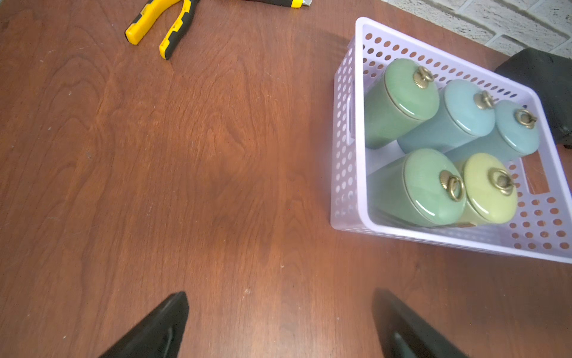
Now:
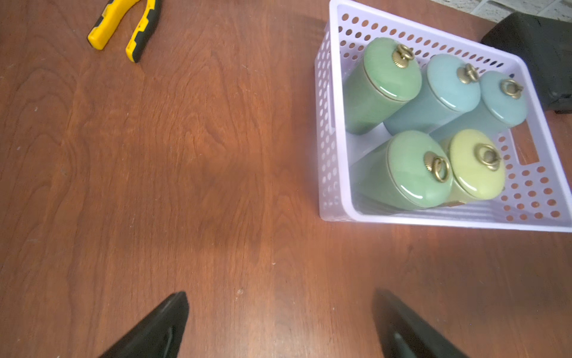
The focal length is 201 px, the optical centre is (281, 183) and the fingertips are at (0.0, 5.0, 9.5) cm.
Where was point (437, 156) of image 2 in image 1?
[452, 175]
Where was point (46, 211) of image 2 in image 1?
[68, 191]
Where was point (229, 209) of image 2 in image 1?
[243, 208]
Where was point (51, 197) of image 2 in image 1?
[75, 178]
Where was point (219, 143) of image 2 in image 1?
[238, 144]
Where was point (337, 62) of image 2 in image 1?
[360, 77]
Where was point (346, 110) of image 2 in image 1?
[365, 123]
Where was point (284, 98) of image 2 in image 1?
[303, 107]
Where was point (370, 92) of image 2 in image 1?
[389, 109]
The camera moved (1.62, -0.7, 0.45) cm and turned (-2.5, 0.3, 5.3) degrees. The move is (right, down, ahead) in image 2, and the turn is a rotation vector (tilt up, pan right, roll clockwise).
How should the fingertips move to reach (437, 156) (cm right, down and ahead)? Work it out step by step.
Same point in image 1: (452, 175)
Lens distortion: small
Without the rotation = (452, 175) rotated by (2.5, -0.3, -5.3) degrees = (449, 151)
Parallax in x = 449 − 437 = 12 px
Pixels from centre = 449 − 281 = 168 px
Depth = (focal length × move right − pixels from centre × move ahead) ÷ parallax = (201 × 1.62 − 168 × 0.45) ÷ 12 = (325.62 − 75.6) ÷ 12 = 250.02 ÷ 12 = 20.8 cm
Right of the camera = (x − centre x) × depth ÷ focal length = (437 − 281) × 20.8 ÷ 201 = 16.1 cm
Down from the camera = (y − centre y) × depth ÷ focal length = (156 − 183) × 20.8 ÷ 201 = -2.8 cm
From the fingertips = (right, down, depth) − fingertips = (16.1, -2.8, 20.8) − (0.0, 5.0, 9.5) = (16.1, -7.8, 11.3) cm
Between the fingers? no
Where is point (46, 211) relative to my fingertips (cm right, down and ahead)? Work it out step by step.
Same point in image 1: (68, 191)
Lens distortion: small
Without the rotation = (68, 191) rotated by (2.5, -0.3, -5.3) degrees = (68, 202)
Parallax in x = 68 − 46 = 22 px
Pixels from centre = 68 − 281 = -213 px
Depth = (focal length × move right − pixels from centre × move ahead) ÷ parallax = (201 × 1.62 − (-213) × 0.45) ÷ 22 = (325.62 − (-95.85)) ÷ 22 = 421.47 ÷ 22 = 19.2 cm
Right of the camera ≈ -22.6 cm
Down from the camera ≈ 2.5 cm
From the fingertips = (right, down, depth) − fingertips = (-22.6, 2.5, 19.2) − (0.0, 5.0, 9.5) = (-22.6, -2.5, 9.7) cm
Between the fingers? no
